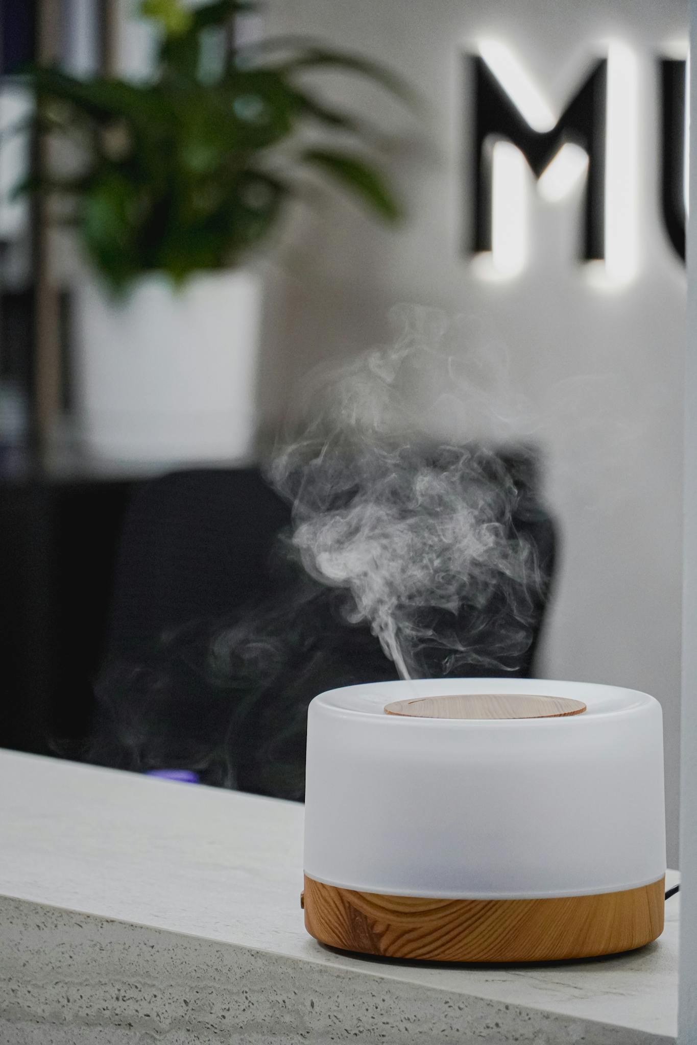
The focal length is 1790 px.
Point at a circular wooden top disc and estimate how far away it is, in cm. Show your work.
Pixel: (487, 705)
Opposite edges: (385, 707), (585, 705)
Span in the image = √((585 − 385)² + (707 − 705)²) = 200 px
True span ≈ 9.5 cm
Depth = focal length × true span / span in the image = 1790 × 9.5 / 200 = 85.0 cm
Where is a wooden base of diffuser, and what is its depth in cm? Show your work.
Pixel: (483, 925)
Opposite edges: (307, 922), (662, 925)
Span in the image = √((662 − 307)² + (925 − 922)²) = 355 px
True span ≈ 16.2 cm
Depth = focal length × true span / span in the image = 1790 × 16.2 / 355 = 81.7 cm
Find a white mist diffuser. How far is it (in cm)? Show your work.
Pixel: (486, 819)
Opposite edges: (307, 819), (662, 822)
Span in the image = √((662 − 307)² + (822 − 819)²) = 355 px
True span ≈ 16.1 cm
Depth = focal length × true span / span in the image = 1790 × 16.1 / 355 = 81.2 cm
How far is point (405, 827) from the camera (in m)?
0.814
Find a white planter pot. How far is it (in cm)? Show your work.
Pixel: (170, 369)
Opposite edges: (87, 442), (260, 285)
Span in the image = √((260 − 87)² + (442 − 285)²) = 234 px
True span ≈ 28.5 cm
Depth = focal length × true span / span in the image = 1790 × 28.5 / 234 = 218.0 cm
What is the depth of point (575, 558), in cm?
186.8
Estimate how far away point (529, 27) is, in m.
1.900
